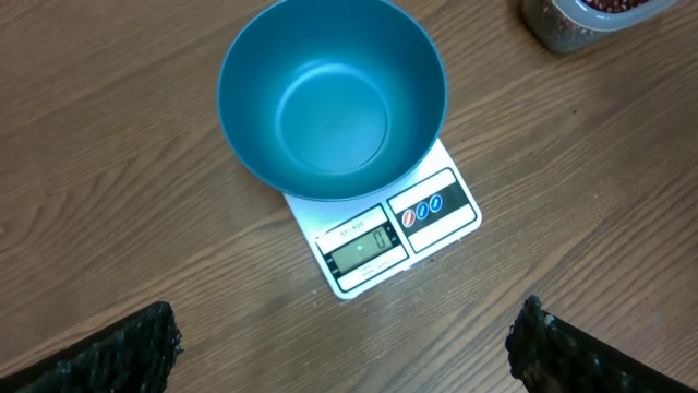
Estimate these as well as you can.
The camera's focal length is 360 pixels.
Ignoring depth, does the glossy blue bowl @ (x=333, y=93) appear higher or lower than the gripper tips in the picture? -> higher
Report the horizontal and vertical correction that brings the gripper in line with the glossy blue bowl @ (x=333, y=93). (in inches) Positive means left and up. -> (+0.6, +0.6)
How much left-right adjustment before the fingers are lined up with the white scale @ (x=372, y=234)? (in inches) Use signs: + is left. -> -0.8
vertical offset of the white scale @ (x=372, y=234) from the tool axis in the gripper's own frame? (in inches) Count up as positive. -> -3.8
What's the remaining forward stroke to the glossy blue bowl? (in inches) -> 10.5
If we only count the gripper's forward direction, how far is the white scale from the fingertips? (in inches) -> 7.9
